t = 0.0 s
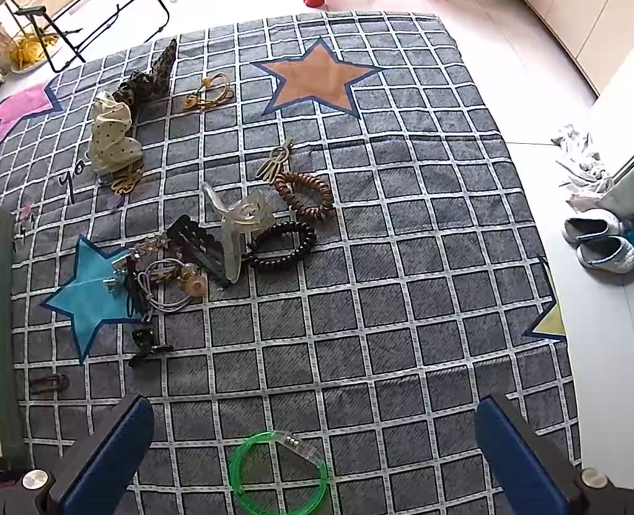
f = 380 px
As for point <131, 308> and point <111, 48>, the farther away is point <111, 48>.
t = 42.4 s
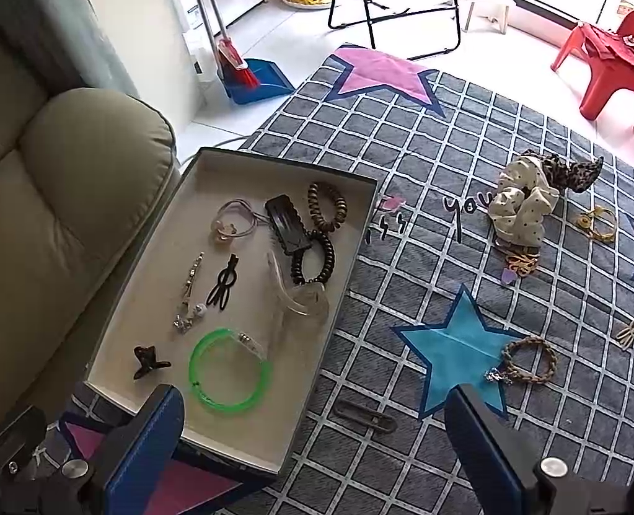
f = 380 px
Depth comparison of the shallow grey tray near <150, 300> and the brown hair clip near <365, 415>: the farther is the shallow grey tray.
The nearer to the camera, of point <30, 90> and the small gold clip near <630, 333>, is the small gold clip near <630, 333>.
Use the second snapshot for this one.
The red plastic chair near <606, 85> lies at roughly 108.6 centimetres from the camera.
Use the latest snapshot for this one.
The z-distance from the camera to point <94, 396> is 33.1 centimetres.
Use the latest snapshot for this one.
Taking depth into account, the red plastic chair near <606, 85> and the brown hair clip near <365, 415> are 160.4 centimetres apart.
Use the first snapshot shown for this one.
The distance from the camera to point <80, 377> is 29.7 centimetres.
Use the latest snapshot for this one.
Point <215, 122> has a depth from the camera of 129.4 centimetres.
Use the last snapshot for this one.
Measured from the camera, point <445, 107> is 48.3 centimetres away.
